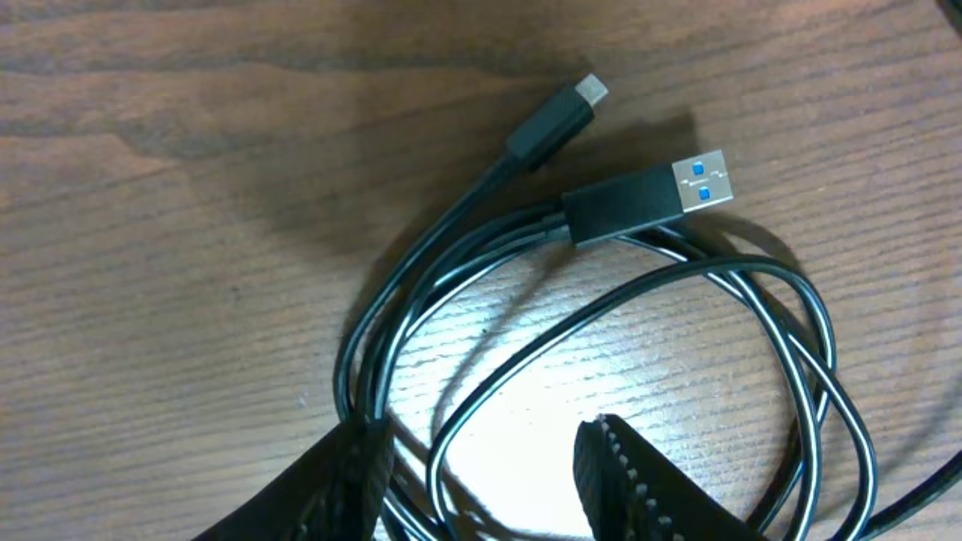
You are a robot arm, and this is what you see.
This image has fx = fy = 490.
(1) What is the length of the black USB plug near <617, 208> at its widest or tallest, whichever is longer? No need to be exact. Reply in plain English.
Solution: The overall length of the black USB plug near <617, 208> works out to 0.04m.
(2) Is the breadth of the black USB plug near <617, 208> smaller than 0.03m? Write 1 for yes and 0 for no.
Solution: 1
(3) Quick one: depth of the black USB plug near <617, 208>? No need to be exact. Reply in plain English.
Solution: Along the camera's viewing axis, the black USB plug near <617, 208> is 0.12m out.
